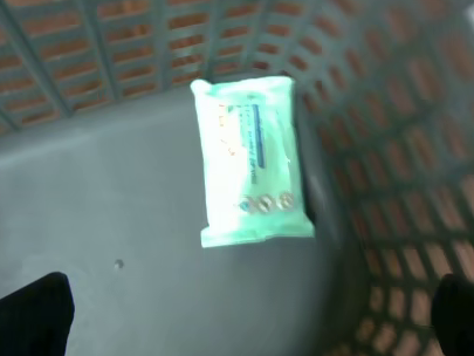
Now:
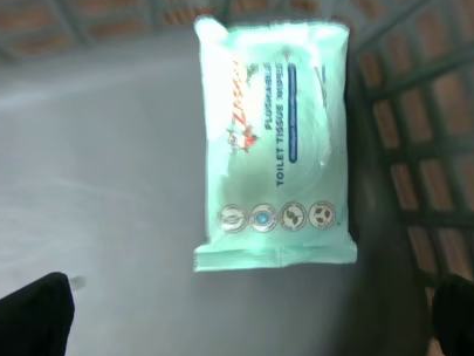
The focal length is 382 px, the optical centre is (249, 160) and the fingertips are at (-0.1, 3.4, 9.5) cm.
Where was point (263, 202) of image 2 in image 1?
[245, 195]
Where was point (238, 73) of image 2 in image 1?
[221, 112]
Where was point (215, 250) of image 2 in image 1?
[215, 232]
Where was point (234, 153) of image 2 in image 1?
[222, 164]
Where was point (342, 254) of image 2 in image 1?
[302, 230]
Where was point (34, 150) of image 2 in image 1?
[85, 174]
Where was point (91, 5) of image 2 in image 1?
[125, 77]
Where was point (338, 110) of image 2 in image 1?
[289, 131]
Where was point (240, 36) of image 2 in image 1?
[220, 89]
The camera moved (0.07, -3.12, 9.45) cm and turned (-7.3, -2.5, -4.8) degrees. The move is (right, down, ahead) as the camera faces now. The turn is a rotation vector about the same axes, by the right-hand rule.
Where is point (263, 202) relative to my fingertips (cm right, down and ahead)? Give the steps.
Match in image 1: (245, 195)
Lens distortion: small
Without the rotation = (245, 195) rotated by (7.3, 2.5, 4.8) degrees = (261, 147)
Shift in y = 147 - 202 = -55 px
Pixels from centre = 147 - 160 = -13 px
Depth = (focal length * move down - pixels from centre * move ahead) / shift = (382 * (-3.12) - (-13) * 9.45) / (-55) = (-1191.84 - (-122.85)) / (-55) = -1068.99 / (-55) = 19.4 cm
Right of the camera = (x - centre x) * depth / focal length = (263 - 249) * 19.4 / 382 = 0.7 cm
Down from the camera = (y - centre y) * depth / focal length = (202 - 160) * 19.4 / 382 = 2.1 cm
From the fingertips = (right, down, depth) - fingertips = (0.7, 2.1, 19.4) - (-0.1, 3.4, 9.5) = (0.8, -1.3, 9.9) cm
Is that point where the fingertips would close? no
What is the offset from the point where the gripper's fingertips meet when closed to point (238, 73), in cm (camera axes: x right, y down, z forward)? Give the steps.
Match in image 1: (221, 112)
Lens distortion: small
Without the rotation = (221, 112) rotated by (7.3, 2.5, 4.8) degrees = (244, 60)
Shift in y = 60 - 73 = -13 px
Pixels from centre = 60 - 160 = -100 px
Depth = (focal length * move down - pixels from centre * move ahead) / shift = (382 * (-3.12) - (-100) * 9.45) / (-13) = (-1191.84 - (-945)) / (-13) = -246.84 / (-13) = 19.0 cm
Right of the camera = (x - centre x) * depth / focal length = (238 - 249) * 19.0 / 382 = -0.5 cm
Down from the camera = (y - centre y) * depth / focal length = (73 - 160) * 19.0 / 382 = -4.3 cm
From the fingertips = (right, down, depth) - fingertips = (-0.5, -4.3, 19.0) - (-0.1, 3.4, 9.5) = (-0.4, -7.7, 9.5) cm
Is that point where the fingertips would close? no
